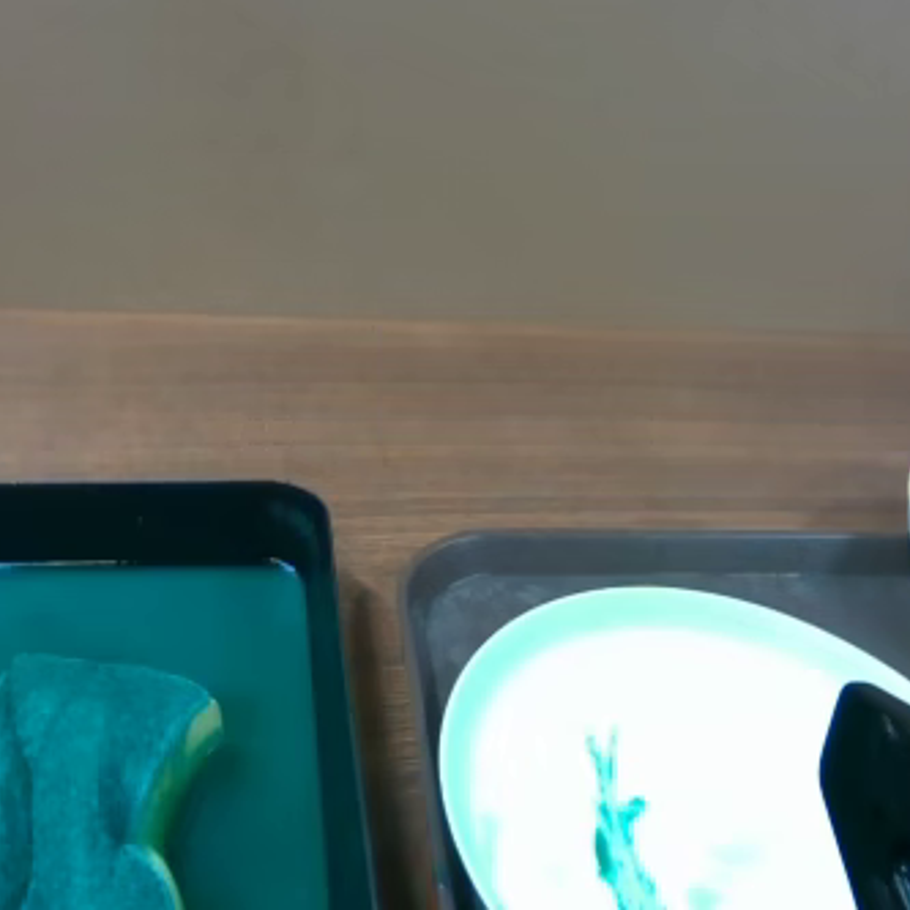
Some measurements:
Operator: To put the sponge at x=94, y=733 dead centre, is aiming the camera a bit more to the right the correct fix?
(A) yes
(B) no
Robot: B
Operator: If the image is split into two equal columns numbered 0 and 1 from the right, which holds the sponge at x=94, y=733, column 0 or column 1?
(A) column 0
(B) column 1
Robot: B
